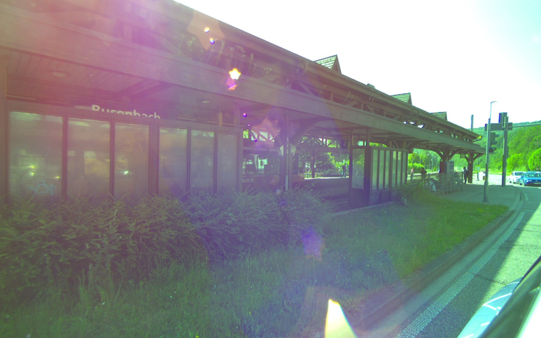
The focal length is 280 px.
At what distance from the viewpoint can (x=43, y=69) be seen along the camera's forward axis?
4048mm

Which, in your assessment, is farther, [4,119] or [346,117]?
[346,117]

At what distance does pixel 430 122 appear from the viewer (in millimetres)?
19200

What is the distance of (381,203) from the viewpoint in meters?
10.8

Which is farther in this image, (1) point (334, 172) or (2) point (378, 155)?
(1) point (334, 172)

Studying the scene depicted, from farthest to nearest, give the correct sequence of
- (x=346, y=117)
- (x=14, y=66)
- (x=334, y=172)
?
(x=334, y=172), (x=346, y=117), (x=14, y=66)

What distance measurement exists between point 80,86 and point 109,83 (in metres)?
0.91

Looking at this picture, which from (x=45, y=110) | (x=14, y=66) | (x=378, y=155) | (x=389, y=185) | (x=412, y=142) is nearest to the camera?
(x=45, y=110)

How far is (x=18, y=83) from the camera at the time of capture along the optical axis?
16.1 feet

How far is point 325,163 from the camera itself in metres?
40.0

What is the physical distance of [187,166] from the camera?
5129 mm

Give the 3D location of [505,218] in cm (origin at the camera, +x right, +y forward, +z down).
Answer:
(667, 813, 135)

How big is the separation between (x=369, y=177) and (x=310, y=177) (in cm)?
2192

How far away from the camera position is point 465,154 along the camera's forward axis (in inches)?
1053

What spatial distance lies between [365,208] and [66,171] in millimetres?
8297

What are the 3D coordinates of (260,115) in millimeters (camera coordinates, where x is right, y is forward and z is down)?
(-283, 8142, -1500)

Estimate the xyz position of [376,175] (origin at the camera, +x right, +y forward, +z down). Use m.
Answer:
(3.99, 10.69, 0.23)

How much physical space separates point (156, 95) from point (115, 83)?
0.97 m

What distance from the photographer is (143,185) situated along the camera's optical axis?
4634 mm

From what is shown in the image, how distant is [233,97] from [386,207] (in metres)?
6.40

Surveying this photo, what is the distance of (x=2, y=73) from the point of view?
391 centimetres

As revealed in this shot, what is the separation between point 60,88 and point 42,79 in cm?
58

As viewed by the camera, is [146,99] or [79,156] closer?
[79,156]
